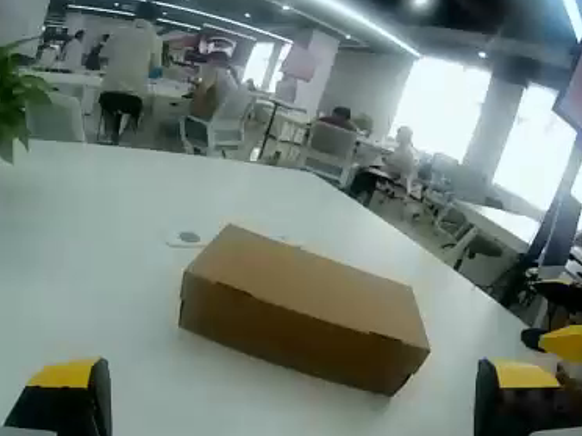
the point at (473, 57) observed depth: 409 centimeters
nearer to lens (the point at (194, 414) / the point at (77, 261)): The point at (194, 414)
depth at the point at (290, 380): 36 centimeters
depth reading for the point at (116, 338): 33 centimeters
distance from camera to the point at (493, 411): 6 centimeters
